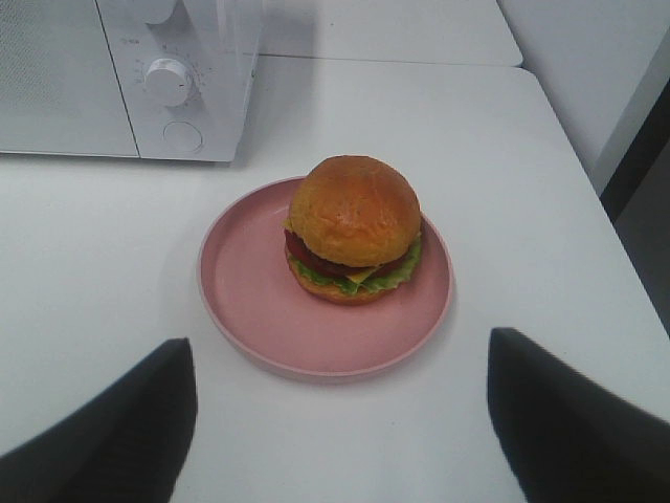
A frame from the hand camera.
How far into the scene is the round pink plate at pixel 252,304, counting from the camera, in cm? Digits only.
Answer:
41.9
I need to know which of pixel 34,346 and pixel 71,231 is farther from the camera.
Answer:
pixel 71,231
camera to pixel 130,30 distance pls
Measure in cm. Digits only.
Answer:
42.5
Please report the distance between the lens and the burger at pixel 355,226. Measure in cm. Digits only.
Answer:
36.9
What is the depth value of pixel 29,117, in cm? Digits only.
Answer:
48.8
